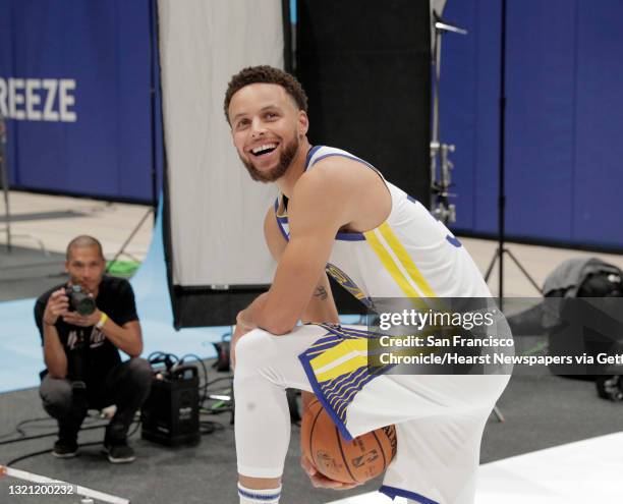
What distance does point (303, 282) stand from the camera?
2.71 m

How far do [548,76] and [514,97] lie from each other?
43cm

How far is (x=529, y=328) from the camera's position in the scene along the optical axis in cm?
630

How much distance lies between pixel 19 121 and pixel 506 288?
8974 millimetres

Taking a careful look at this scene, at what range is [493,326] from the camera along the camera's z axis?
3.02 metres

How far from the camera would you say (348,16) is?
5.03 metres

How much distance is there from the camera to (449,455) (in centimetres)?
293

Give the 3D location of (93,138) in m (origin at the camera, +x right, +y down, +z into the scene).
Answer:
(-2.92, -1.51, 13.98)

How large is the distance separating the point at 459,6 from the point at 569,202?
233cm

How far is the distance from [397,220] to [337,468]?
2.32 ft

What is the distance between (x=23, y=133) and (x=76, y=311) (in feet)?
35.5

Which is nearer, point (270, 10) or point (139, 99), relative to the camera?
point (270, 10)

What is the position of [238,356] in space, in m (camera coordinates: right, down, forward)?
(-0.19, 0.28, 2.77)

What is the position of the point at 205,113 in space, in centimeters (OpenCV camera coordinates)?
(-52, -67, 508)

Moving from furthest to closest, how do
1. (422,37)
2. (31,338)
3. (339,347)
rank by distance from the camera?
(31,338), (422,37), (339,347)

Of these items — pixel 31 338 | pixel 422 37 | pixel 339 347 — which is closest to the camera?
pixel 339 347

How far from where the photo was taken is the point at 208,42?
16.4 ft

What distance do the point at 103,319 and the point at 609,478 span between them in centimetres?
226

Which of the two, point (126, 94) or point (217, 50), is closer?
point (217, 50)

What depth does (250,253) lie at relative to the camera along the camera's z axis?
5293mm

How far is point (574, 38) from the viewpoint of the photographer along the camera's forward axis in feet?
32.3

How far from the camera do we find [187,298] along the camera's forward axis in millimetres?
5254

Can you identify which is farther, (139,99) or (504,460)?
(139,99)
